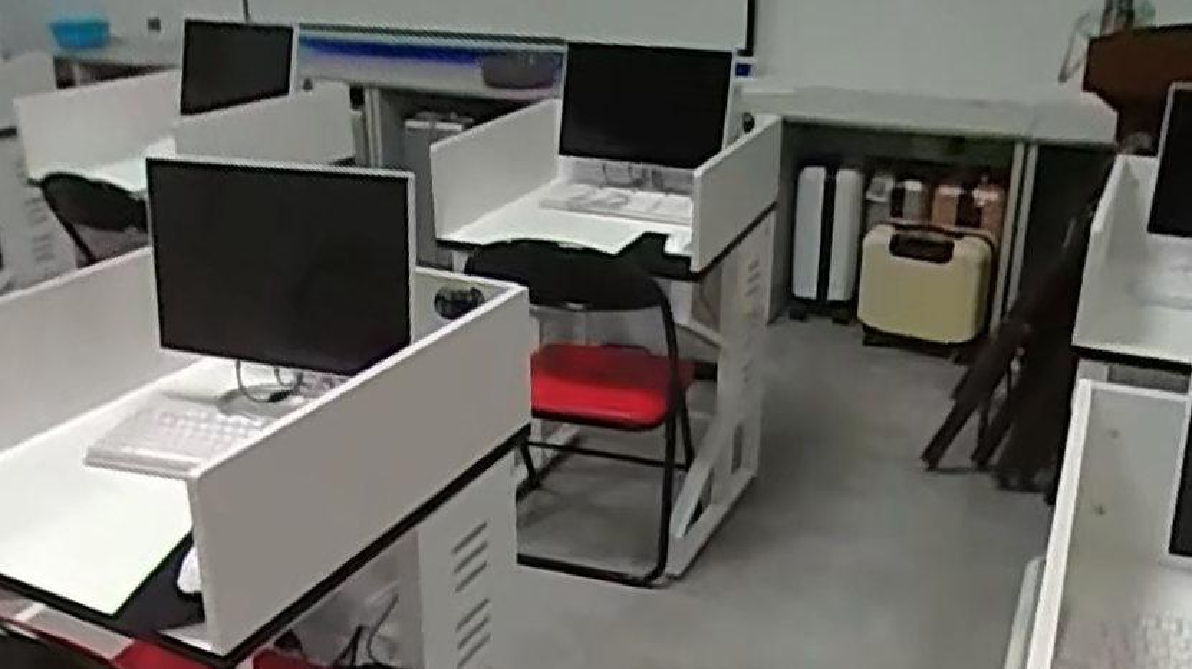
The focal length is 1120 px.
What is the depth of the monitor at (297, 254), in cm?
120.4
